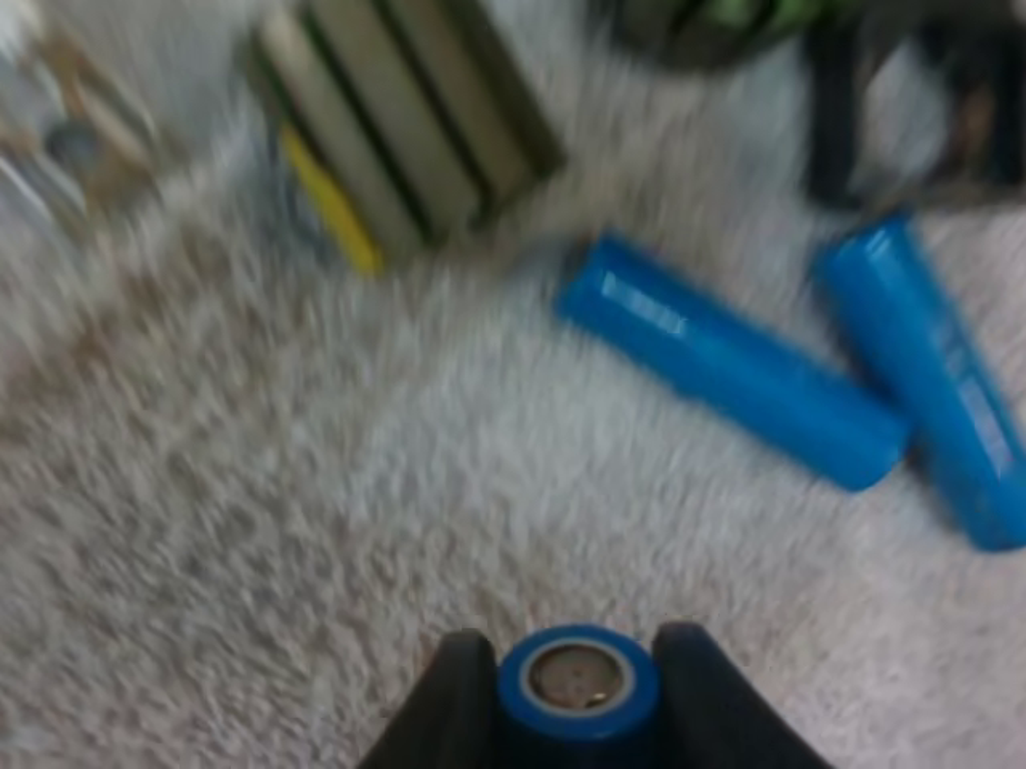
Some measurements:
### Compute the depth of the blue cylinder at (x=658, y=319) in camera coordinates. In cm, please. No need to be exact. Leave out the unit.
17

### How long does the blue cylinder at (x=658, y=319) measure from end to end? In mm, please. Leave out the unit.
64

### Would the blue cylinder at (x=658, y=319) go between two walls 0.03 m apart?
Yes.

